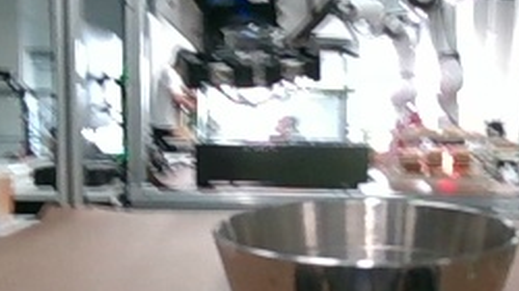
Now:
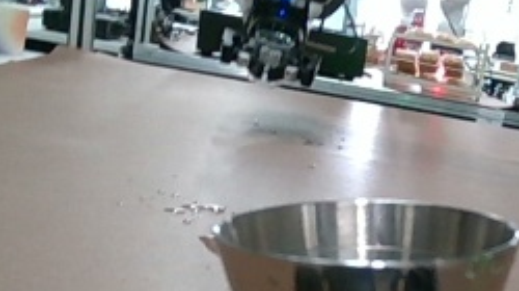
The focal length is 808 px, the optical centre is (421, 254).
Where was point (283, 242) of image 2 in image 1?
moved
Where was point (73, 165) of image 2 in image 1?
out of view
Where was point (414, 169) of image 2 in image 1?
out of view
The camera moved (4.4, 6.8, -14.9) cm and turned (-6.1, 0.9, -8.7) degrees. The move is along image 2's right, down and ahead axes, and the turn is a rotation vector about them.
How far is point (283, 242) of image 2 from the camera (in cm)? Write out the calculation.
Match in image 1: it moved, so can't triangulate
Depth ≈ 13.7 cm
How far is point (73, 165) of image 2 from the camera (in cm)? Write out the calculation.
Match in image 1: out of view, so can't triangulate
Depth ≈ 67.4 cm
